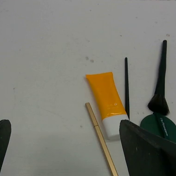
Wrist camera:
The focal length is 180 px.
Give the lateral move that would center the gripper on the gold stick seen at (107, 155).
right 5.0 centimeters
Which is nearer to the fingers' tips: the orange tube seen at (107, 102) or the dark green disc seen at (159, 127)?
the orange tube
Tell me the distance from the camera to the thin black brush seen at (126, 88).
28.5 centimeters
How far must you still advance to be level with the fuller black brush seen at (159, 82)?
12.6 centimeters
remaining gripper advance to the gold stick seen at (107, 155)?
1.0 centimeters
